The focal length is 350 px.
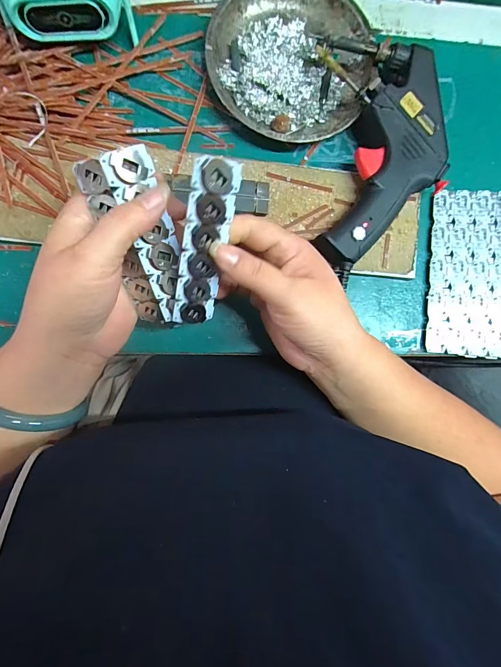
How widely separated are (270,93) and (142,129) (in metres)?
0.116

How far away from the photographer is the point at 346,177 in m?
0.305

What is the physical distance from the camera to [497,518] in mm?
178

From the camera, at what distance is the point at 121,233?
7.40 inches

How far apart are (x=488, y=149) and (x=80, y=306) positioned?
38.4 cm

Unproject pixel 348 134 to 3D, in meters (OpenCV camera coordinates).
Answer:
(0.089, -0.181, 0.315)

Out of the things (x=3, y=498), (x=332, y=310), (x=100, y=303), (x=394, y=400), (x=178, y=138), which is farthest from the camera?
(x=178, y=138)

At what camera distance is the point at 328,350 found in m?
0.227

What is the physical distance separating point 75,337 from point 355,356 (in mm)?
176

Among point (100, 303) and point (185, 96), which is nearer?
point (100, 303)

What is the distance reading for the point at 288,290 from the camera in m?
0.209

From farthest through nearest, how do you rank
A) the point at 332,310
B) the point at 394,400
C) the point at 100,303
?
the point at 394,400, the point at 332,310, the point at 100,303

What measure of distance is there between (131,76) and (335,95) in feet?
0.587

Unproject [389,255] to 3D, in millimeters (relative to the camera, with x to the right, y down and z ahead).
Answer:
(124, -69, 308)

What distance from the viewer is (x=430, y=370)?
0.546 metres

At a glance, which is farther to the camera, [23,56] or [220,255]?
[23,56]

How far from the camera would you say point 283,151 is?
31.1 centimetres

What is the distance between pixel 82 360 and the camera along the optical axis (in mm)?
214

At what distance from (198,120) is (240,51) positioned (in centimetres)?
7.0

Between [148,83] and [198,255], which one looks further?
[148,83]

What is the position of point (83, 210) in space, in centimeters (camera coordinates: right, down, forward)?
(-10.1, -7.4, 20.9)

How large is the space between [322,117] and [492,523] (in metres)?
0.325

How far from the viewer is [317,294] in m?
0.213
